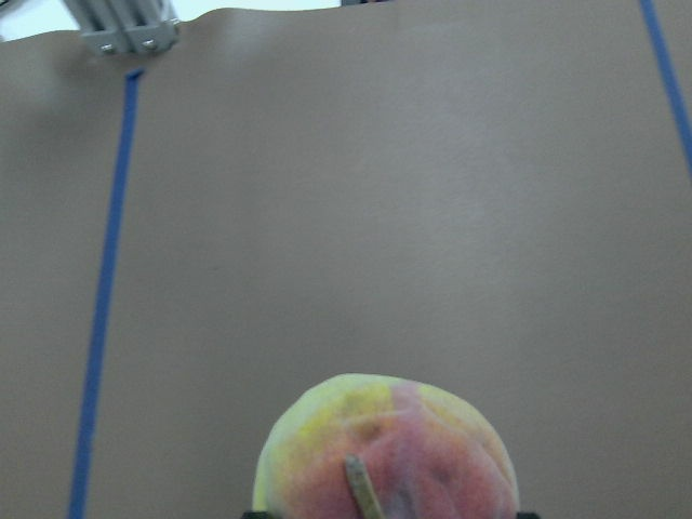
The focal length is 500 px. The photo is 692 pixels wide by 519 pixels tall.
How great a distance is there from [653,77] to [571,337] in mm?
213

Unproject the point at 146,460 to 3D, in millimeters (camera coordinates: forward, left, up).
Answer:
(297, 119, -121)

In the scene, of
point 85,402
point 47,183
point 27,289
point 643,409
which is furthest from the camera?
point 47,183

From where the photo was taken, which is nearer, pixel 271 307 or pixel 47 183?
pixel 271 307

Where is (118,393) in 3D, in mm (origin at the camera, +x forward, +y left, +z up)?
(312, 143, -85)

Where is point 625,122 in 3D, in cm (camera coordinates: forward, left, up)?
(35.6, -20.0, 9.7)

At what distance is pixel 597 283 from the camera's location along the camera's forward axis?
1.040ft

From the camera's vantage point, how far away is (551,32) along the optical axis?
0.39 metres

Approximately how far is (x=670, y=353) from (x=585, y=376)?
0.05m

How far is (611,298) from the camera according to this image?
1.027 feet

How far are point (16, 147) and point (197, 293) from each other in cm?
19.7

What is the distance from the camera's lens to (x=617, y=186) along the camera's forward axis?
33.9 centimetres

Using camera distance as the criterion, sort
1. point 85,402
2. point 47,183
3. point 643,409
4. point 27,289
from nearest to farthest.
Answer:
point 643,409 < point 85,402 < point 27,289 < point 47,183

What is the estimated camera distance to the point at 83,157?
1.236ft

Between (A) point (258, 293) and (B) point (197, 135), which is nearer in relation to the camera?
(A) point (258, 293)

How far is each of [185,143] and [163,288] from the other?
11.4 cm

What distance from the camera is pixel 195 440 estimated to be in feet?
0.98

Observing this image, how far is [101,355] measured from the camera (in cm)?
32.2

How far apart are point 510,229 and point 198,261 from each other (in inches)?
8.36

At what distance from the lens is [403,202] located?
34.6 cm

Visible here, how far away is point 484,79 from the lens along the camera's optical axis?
1.240 feet

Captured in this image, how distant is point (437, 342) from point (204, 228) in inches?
6.93

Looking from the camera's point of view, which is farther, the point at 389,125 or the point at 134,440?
the point at 389,125
